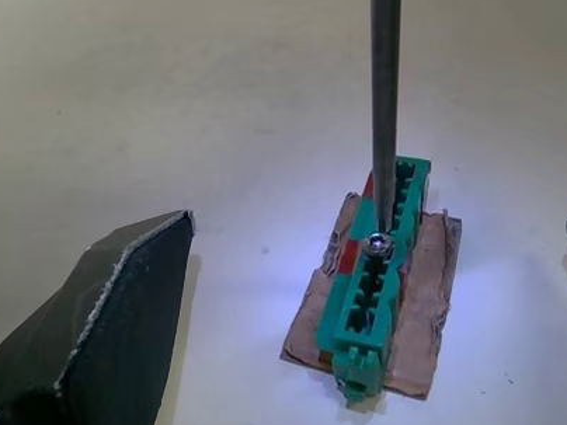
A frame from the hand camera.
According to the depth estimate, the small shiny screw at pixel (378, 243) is 94 millimetres from the camera.
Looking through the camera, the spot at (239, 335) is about 106 millimetres away.
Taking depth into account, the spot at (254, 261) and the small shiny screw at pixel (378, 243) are 31 millimetres apart.
